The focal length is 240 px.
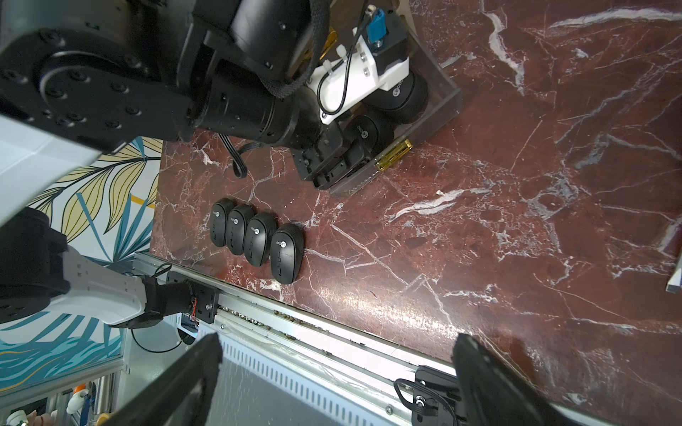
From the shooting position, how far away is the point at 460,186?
0.306 metres

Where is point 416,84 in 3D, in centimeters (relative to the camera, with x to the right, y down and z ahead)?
(10.3, -14.6, 30.0)

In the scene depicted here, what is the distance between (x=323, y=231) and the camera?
1.319 ft

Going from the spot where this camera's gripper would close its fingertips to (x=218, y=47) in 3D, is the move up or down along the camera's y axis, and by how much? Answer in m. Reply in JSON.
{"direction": "up", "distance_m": 0.136}

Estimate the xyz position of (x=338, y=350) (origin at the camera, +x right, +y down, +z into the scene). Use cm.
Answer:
(0.6, 20.4, 37.1)

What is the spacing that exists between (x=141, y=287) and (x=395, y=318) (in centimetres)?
44.3

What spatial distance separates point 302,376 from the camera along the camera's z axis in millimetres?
396

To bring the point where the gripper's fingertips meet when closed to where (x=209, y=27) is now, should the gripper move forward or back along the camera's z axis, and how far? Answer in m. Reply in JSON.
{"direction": "forward", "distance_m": 0.032}

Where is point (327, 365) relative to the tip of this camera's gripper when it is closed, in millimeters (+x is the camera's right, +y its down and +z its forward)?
(-11, 178, 281)

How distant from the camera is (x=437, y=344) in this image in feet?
0.999

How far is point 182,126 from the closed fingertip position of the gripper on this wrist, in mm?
152

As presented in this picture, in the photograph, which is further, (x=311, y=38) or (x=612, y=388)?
(x=612, y=388)

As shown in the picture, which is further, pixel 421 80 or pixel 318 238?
pixel 318 238

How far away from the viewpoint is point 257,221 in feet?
1.437

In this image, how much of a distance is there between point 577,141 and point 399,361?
1.051 feet

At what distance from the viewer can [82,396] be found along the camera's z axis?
75.3cm

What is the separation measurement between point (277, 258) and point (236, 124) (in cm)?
27.1

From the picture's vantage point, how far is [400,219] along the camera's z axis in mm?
340

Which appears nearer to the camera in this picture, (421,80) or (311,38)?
(311,38)

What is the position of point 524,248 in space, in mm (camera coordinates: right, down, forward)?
(214, 41, 270)

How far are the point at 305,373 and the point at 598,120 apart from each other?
488 mm

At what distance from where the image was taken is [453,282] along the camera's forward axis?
30.2cm

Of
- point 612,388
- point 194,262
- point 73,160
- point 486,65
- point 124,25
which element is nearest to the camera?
point 124,25

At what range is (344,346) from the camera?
0.367 metres

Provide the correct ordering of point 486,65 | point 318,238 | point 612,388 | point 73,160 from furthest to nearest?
point 318,238
point 486,65
point 612,388
point 73,160

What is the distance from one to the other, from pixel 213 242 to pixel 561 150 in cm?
58.2

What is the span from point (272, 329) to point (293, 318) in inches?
2.20
